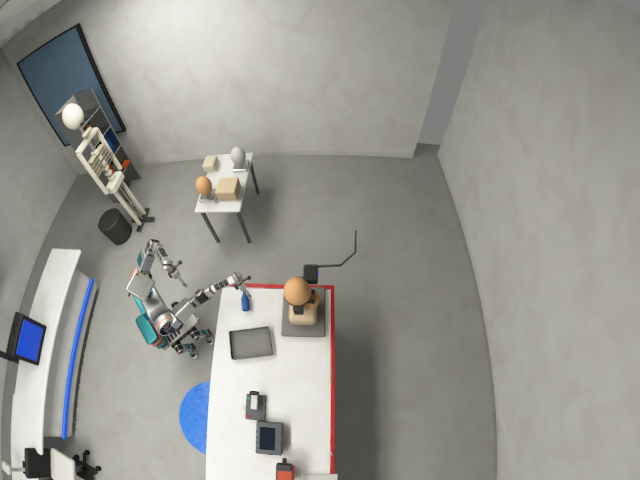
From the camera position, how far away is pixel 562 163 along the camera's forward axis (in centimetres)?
166.8

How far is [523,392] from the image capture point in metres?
1.972

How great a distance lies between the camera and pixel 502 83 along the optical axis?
7.653 feet

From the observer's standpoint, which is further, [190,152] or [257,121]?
[190,152]

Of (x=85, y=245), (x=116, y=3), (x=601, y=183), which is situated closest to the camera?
(x=601, y=183)

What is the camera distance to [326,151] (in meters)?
4.352

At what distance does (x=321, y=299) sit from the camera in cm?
231.9

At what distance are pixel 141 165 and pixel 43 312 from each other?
3.236 meters

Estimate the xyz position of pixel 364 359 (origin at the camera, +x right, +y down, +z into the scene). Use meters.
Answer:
(0.472, 1.269, 2.777)

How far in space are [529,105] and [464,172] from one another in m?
1.596

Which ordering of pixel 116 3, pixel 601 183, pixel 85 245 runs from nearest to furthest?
pixel 601 183
pixel 116 3
pixel 85 245

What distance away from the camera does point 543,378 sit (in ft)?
5.717

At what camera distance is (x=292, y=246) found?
11.520 ft

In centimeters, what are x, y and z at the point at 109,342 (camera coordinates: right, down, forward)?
(-271.5, 132.2, 274.7)

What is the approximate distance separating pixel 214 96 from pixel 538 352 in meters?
4.882

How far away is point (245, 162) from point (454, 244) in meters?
2.909

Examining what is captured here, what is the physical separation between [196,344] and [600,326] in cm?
381.3

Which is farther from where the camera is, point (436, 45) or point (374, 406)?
point (436, 45)

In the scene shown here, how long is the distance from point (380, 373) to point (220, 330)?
168.8 cm

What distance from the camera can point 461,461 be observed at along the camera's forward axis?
2088mm

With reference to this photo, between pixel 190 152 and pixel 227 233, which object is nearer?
pixel 227 233

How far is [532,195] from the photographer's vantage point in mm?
2123

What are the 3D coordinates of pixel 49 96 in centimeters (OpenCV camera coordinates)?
(-455.3, -241.5, 269.4)
